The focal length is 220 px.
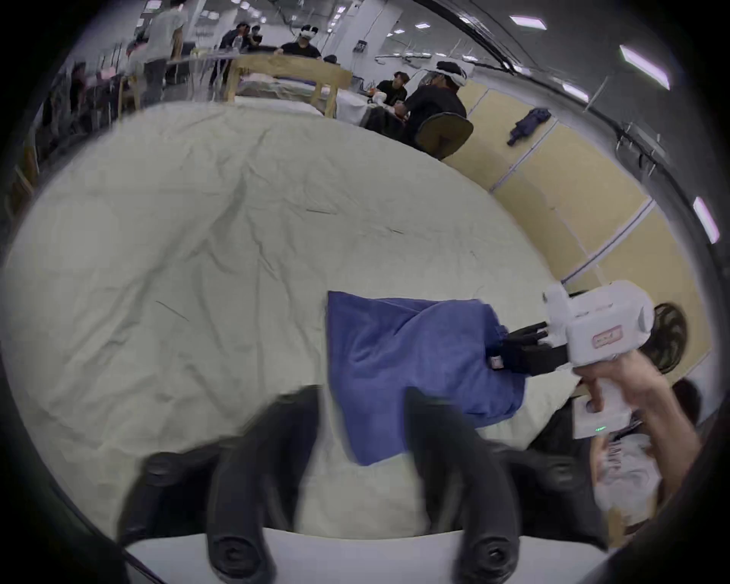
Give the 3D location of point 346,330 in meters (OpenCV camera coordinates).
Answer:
(-0.019, 0.038, 0.214)

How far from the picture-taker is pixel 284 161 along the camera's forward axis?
36.0cm

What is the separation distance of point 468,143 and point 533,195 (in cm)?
98.5

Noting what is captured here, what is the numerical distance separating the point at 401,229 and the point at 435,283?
0.388 feet

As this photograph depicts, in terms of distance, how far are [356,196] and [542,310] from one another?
2.075ft

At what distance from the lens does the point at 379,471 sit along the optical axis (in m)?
0.157

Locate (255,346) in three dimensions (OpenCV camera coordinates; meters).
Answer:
(-0.100, 0.049, 0.178)

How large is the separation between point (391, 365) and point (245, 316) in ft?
0.502

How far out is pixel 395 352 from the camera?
22.0 cm

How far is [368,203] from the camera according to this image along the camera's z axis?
383 mm

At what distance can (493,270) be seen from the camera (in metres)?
0.476

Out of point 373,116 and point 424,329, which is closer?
point 424,329

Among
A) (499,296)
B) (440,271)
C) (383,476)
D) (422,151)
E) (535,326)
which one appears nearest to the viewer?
(383,476)

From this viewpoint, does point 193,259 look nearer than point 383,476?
No

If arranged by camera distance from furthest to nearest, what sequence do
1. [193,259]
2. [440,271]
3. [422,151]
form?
[422,151]
[440,271]
[193,259]

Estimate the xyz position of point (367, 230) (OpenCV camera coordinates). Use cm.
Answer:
(0.4, -10.0, 33.5)

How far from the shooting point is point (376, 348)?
21.9cm

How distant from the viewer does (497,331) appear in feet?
0.916

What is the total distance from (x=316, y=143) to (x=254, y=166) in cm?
22.8

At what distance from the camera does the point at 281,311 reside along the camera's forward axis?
0.680 feet

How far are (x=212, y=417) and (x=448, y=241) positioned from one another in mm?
487

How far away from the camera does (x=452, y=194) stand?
663 millimetres

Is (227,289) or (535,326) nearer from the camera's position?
(227,289)
